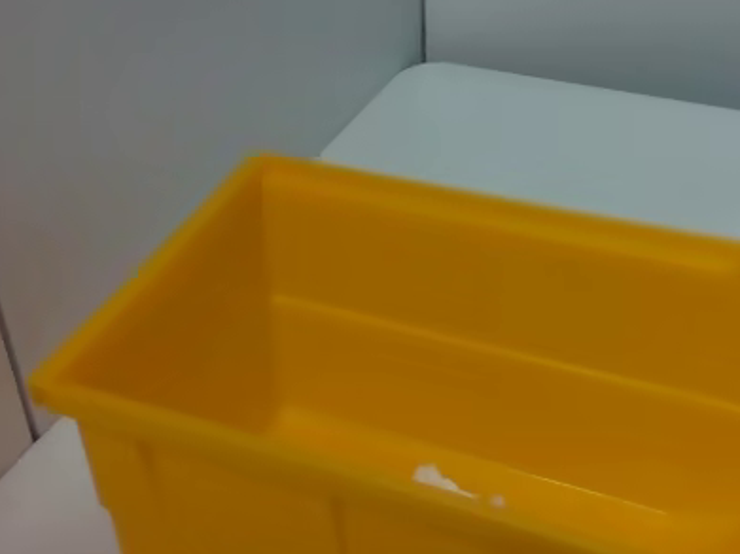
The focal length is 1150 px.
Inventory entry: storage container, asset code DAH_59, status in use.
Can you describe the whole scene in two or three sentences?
A yellow, open-topped rectangular container fills much of the foreground and runs out of the frame. It is in front of a pale, flat surface with a rounded corner, with plain greyish panels behind it.
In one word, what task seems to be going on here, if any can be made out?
Unclear
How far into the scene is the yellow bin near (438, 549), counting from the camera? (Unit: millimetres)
The depth is 307 millimetres.
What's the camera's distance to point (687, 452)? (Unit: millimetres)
That's 412 millimetres.
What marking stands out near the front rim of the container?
There is a small, irregular whitish patch near the front rim.
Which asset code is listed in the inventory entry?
DAH_59
